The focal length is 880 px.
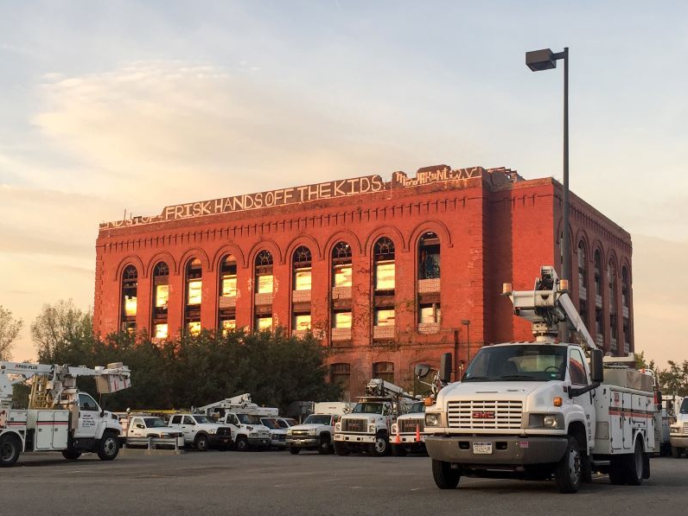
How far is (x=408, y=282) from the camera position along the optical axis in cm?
5800

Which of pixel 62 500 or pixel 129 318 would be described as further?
pixel 129 318

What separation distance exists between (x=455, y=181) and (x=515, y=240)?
214 inches

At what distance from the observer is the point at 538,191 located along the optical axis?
55.5 metres

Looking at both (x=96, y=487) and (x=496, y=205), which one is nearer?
(x=96, y=487)

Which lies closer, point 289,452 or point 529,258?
point 289,452

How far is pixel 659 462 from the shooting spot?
27.5m

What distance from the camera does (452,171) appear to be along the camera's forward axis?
2269 inches

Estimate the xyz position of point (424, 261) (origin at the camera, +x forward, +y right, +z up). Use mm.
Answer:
(58094, 5321, -228)

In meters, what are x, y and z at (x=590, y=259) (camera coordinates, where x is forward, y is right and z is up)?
(62.47, 17.47, -0.12)

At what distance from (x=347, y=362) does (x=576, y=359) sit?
4534 cm

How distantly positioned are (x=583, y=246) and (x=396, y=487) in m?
49.7

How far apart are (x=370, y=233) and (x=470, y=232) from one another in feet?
24.0

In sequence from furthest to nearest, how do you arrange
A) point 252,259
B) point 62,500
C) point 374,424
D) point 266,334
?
point 252,259, point 266,334, point 374,424, point 62,500

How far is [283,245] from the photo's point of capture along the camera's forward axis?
6363 cm

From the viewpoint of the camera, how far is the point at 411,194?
5844 centimetres

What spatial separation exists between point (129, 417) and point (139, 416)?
59 cm

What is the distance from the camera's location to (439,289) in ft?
187

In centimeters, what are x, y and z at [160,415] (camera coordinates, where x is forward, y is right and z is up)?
(4237, -882, -755)

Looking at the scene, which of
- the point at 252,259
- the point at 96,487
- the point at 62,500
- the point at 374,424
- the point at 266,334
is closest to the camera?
the point at 62,500

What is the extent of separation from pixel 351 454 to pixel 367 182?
2809 cm

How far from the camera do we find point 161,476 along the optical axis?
1956 centimetres

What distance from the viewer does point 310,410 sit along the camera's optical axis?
164ft
